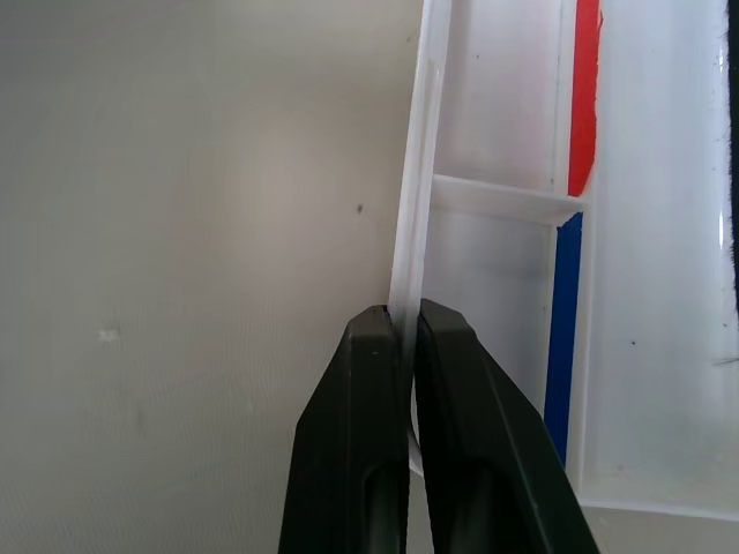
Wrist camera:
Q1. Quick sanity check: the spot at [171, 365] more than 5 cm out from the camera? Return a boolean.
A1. True

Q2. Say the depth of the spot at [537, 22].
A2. Roughly 12.5 cm

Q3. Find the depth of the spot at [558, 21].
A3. Roughly 12.6 cm

